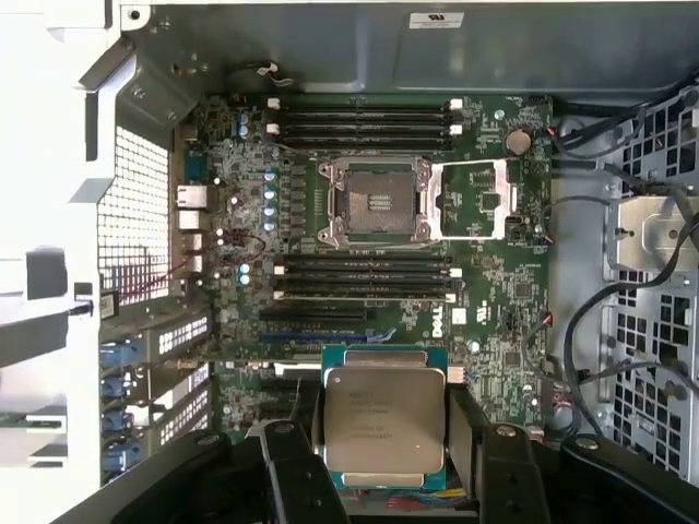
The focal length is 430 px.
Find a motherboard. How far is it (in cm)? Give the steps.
Location: (375, 218)
Opposite edges: (205, 266), (547, 266)
Size in pixels = 547 - 205 = 342 px
Physical size ≈ 28.9 cm
Depth = focal length * physical size / size in pixels = 430 * 28.9 / 342 = 36.3 cm
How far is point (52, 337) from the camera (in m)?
0.361
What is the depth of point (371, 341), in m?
0.356
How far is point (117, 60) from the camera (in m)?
0.227
